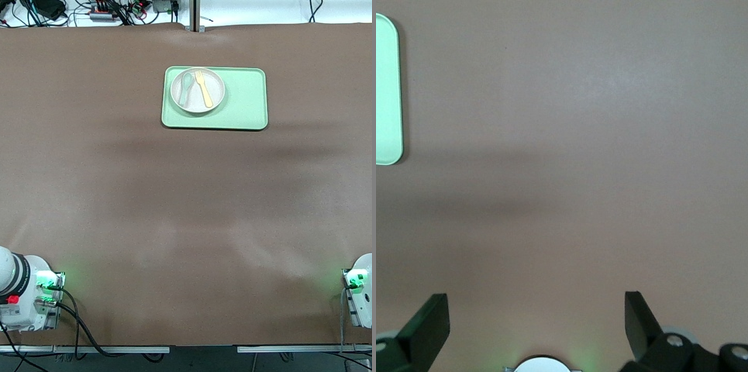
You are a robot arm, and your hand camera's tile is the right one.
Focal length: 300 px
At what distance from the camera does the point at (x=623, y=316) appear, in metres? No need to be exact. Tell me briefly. The point at (x=623, y=316) appears at a camera distance of 0.67 metres.
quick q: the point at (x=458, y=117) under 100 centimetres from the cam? yes
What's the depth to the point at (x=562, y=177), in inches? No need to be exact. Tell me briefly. In camera coordinates, the point at (x=562, y=177) has a depth of 23 inches.
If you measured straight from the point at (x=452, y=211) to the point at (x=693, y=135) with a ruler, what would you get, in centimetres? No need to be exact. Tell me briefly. The distance of the point at (x=452, y=211) from the point at (x=693, y=135) is about 50 centimetres.
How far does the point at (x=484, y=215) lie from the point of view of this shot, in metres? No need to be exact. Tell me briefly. The point at (x=484, y=215) is at a depth of 0.61 metres.
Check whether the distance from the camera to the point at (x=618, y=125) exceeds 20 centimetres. yes
